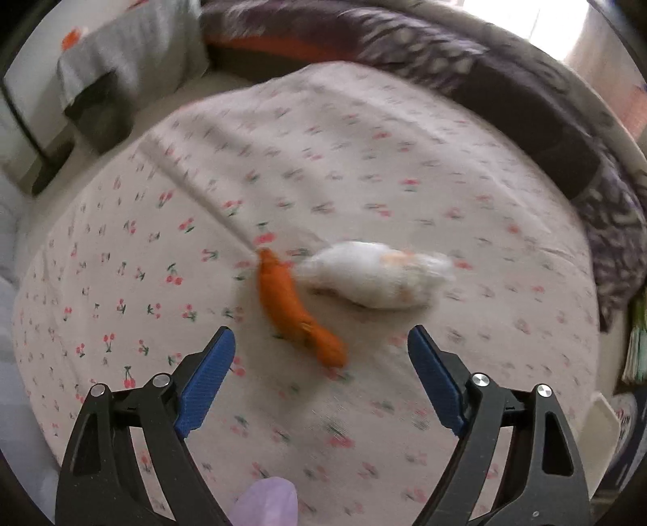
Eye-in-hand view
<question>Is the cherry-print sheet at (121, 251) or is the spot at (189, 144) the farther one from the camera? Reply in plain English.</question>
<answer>The spot at (189, 144) sits farther back.</answer>
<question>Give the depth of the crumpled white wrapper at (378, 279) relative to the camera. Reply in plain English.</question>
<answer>Somewhere near 132 millimeters.</answer>
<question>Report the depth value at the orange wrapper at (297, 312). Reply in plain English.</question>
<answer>Around 133 millimeters.</answer>
